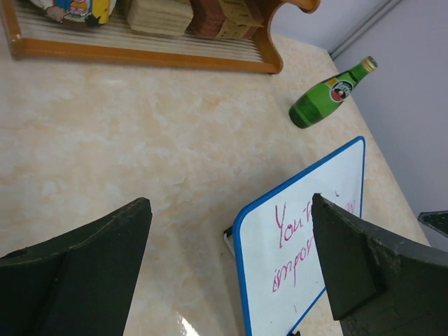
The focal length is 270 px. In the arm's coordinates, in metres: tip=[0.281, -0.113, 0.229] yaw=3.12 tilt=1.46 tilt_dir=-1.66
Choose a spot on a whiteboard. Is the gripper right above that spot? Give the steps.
Whiteboard: pixel (281, 279)
Spot straight below the gripper: (132, 274)
Offset right in the image ≈ 0.148 m
Offset up in the image ≈ -0.003 m
Image right, in the arm's axes = (cos(yaw), sin(yaw)) = (cos(3.12), sin(3.12)) = (-1.000, 0.022)
Image up, in the arm's axes = (-sin(yaw), cos(yaw)) = (-0.022, -1.000)
Move = offset right * image right + offset up * image up = 0.148 * (-1.000, 0.022) + (-0.003) * (-0.022, -1.000) = (-0.148, 0.006) m
Target = tip + move = (0.281, -0.113) + (-0.148, 0.006) = (0.133, -0.107) m
Length of the move = sqrt((-0.148)^2 + 0.006^2) = 0.148 m
Lined up (within 0.02 m)? 0.148 >= 0.02, so no
